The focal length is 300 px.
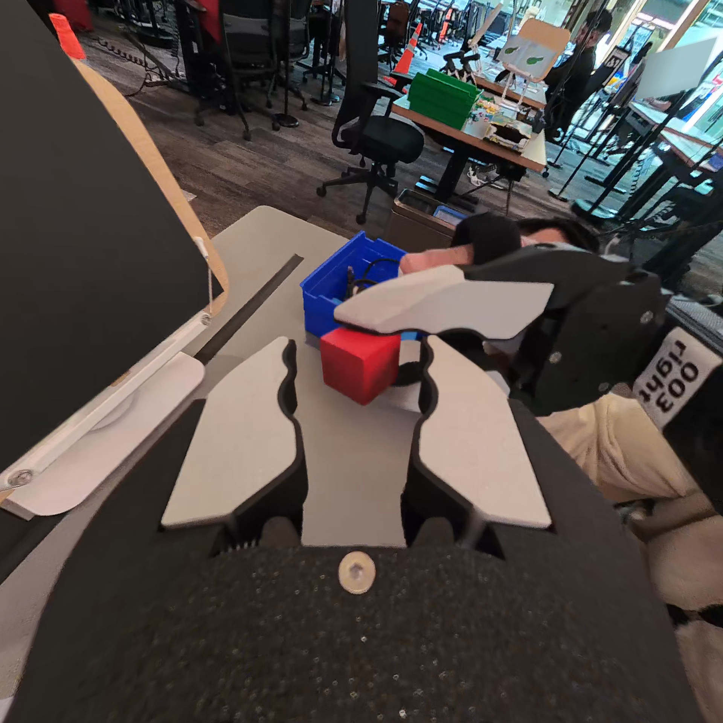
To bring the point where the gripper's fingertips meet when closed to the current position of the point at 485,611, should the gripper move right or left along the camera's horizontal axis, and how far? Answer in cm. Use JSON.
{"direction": "right", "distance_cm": 2.0}

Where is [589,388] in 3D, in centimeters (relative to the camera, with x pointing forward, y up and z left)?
(16.0, -1.4, -12.0)

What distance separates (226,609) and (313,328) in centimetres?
48.3

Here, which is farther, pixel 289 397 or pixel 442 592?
pixel 289 397

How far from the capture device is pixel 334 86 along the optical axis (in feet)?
12.749

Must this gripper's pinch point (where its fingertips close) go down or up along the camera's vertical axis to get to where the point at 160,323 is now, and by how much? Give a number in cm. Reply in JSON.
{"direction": "up", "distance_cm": 2.8}

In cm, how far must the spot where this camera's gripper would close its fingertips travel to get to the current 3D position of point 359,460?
31.0

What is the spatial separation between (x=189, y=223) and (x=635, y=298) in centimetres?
38.4

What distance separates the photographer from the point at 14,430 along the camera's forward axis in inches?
8.48

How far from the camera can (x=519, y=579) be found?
0.048 m

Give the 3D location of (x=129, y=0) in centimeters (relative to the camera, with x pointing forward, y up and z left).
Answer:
(336.1, 399.5, 256.8)

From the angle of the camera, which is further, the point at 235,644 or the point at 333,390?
the point at 333,390

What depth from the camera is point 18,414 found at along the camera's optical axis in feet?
0.713

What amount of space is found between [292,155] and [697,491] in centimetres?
296.0

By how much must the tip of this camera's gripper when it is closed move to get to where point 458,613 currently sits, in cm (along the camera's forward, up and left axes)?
(-9.9, -4.7, -1.5)

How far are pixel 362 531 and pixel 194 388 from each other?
0.958ft

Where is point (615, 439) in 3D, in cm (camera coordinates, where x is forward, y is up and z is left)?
(35.3, -9.1, -29.5)

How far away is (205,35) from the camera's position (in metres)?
2.092

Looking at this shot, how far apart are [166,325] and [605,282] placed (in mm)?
348

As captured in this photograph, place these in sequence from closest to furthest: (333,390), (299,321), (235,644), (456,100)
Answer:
(235,644)
(333,390)
(299,321)
(456,100)

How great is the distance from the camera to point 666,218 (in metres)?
2.836

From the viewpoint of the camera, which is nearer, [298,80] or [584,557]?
[584,557]

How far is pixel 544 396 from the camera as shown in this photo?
15.9 centimetres

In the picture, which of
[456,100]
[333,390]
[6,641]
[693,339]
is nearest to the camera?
[693,339]

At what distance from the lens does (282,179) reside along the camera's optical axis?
2208 millimetres

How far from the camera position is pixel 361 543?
35.7 centimetres

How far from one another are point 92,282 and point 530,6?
6245 millimetres
